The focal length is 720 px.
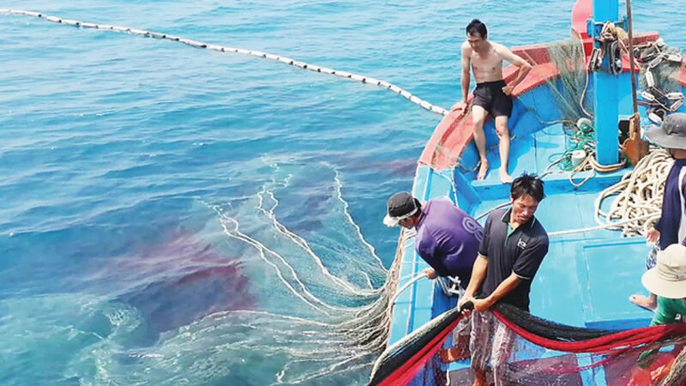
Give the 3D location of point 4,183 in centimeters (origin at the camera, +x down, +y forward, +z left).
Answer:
(-17, 1284, 600)

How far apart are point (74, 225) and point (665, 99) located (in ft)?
28.0

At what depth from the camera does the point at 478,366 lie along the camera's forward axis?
454cm

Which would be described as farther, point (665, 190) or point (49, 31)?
point (49, 31)

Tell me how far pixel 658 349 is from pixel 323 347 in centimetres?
396

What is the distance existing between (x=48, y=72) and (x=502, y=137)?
15.6 m

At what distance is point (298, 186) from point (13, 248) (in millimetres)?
4470

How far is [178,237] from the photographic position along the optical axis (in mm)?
10703

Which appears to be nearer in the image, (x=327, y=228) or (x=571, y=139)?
(x=571, y=139)

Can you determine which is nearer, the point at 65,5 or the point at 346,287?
the point at 346,287

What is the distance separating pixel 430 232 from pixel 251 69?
15.9 m

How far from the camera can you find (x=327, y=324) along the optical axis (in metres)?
7.64

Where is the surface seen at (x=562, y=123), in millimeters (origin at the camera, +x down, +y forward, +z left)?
(-850, 8914, -2708)

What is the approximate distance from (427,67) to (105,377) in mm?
13508

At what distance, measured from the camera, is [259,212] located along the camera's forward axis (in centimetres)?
1127

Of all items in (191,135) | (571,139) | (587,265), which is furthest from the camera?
(191,135)

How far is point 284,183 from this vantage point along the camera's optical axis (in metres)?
12.4

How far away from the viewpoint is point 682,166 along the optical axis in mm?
4230

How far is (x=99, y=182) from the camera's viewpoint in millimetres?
12922

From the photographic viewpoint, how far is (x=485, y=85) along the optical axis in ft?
26.5

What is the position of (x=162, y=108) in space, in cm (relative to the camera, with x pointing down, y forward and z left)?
(-195, 1672, 417)

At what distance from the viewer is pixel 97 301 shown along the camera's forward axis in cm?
898

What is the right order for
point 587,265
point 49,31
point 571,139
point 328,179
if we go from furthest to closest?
point 49,31
point 328,179
point 571,139
point 587,265
